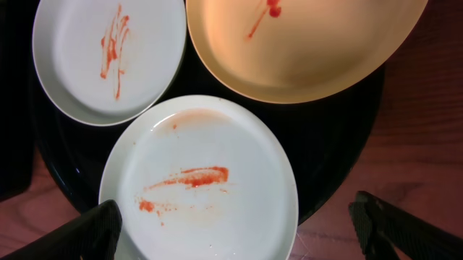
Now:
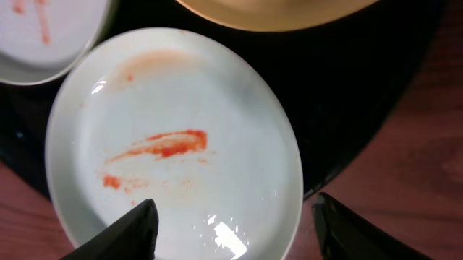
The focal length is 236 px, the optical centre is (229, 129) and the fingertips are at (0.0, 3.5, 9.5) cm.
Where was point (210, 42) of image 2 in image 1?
[238, 107]
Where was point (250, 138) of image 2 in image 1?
[260, 174]
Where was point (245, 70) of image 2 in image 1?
[261, 127]
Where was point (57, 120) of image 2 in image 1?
[114, 153]
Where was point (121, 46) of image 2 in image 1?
[174, 105]
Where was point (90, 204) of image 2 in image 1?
[125, 224]
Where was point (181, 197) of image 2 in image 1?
[203, 220]
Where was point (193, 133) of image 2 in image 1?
[218, 169]
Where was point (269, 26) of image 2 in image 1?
[278, 100]
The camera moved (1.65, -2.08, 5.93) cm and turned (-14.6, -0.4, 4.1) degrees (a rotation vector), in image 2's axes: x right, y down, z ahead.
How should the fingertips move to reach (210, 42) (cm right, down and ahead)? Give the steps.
In image 1: (238, 107)
Lens distortion: small
Corrected for the turn = (238, 107) rotated by (14.6, 0.4, -4.1) degrees = (236, 43)
Parallax in x = 236 - 210 = 26 px
Pixels from centre = 236 - 229 = 7 px
Depth = (focal length · move right - pixels from centre · move ahead) / parallax = (236 · 1.65 - 7 · 5.93) / 26 = (389.4 - 41.51) / 26 = 347.89 / 26 = 13.4 cm
Right of the camera = (x - centre x) · depth / focal length = (210 - 229) · 13.4 / 236 = -1.1 cm
Down from the camera = (y - centre y) · depth / focal length = (42 - 129) · 13.4 / 236 = -4.9 cm
From the fingertips = (right, down, depth) - fingertips = (-1.1, -4.9, 13.4) - (0.0, 3.5, 9.5) = (-1.1, -8.4, 3.9) cm
Would the fingertips close on that exact spot? no
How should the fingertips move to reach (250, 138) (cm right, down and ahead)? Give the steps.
In image 1: (260, 174)
Lens distortion: small
Corrected for the turn = (260, 174) rotated by (14.6, 0.4, -4.1) degrees = (262, 111)
Parallax in y = 111 - 138 = -27 px
Pixels from centre = 111 - 129 = -18 px
Depth = (focal length · move down - pixels from centre · move ahead) / parallax = (236 · (-2.08) - (-18) · 5.93) / (-27) = (-490.88 - (-106.74)) / (-27) = -384.14 / (-27) = 14.2 cm
Right of the camera = (x - centre x) · depth / focal length = (250 - 229) · 14.2 / 236 = 1.3 cm
Down from the camera = (y - centre y) · depth / focal length = (138 - 129) · 14.2 / 236 = 0.5 cm
From the fingertips = (right, down, depth) - fingertips = (1.3, 0.5, 14.2) - (0.0, 3.5, 9.5) = (1.3, -3.0, 4.7) cm
Would the fingertips close on that exact spot? no
